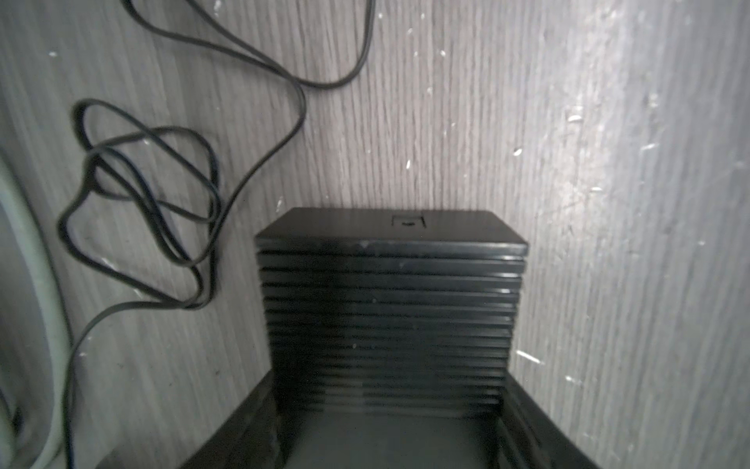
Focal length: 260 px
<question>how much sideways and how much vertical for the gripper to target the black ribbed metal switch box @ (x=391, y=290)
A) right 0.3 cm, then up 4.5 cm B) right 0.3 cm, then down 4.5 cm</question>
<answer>A</answer>
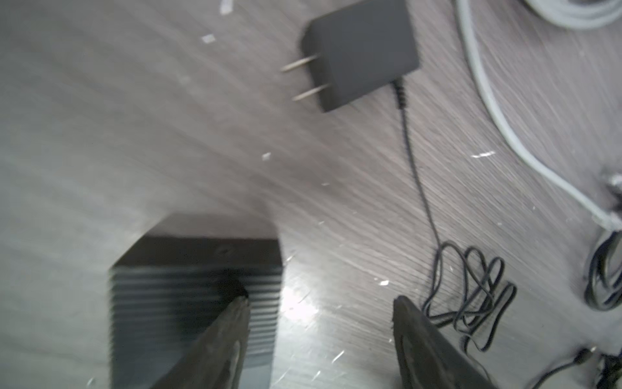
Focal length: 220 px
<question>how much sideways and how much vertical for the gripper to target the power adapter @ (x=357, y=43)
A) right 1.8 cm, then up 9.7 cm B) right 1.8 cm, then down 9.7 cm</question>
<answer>A</answer>
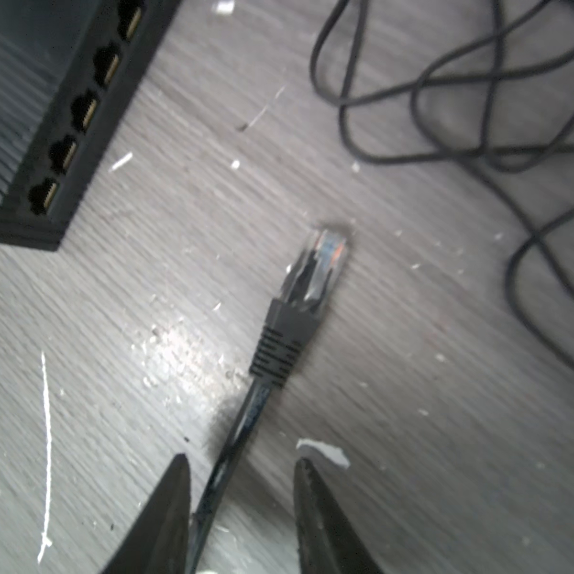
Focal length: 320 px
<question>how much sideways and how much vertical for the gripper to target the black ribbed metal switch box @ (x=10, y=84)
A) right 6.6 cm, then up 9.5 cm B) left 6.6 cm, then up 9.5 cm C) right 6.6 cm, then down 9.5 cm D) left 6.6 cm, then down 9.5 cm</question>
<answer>B</answer>
